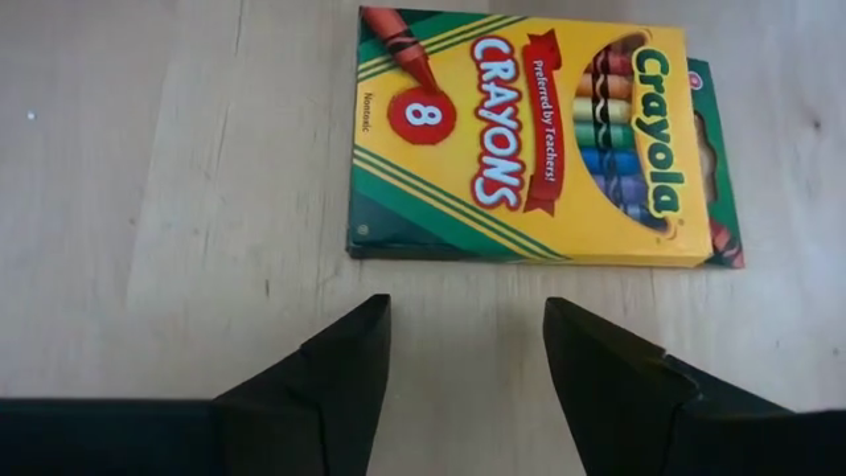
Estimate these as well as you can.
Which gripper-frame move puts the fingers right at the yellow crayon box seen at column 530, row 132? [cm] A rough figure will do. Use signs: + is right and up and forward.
(2, 4, 2)
